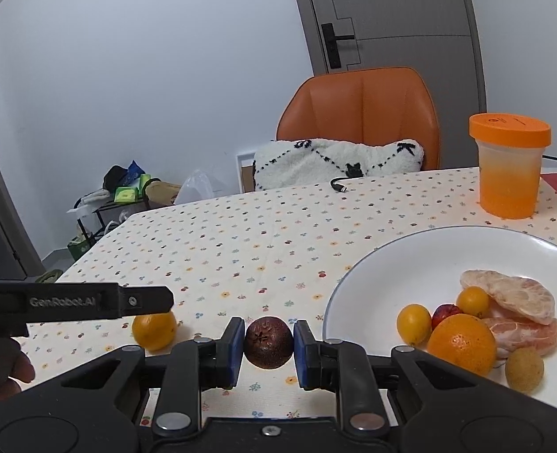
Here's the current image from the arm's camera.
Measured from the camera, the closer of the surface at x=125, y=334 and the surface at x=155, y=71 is the surface at x=125, y=334.
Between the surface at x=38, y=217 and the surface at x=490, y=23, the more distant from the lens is the surface at x=38, y=217.
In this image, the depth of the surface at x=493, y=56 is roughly 46in.
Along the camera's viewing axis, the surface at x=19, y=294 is 4in out.
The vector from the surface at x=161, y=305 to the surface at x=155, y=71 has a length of 71in.
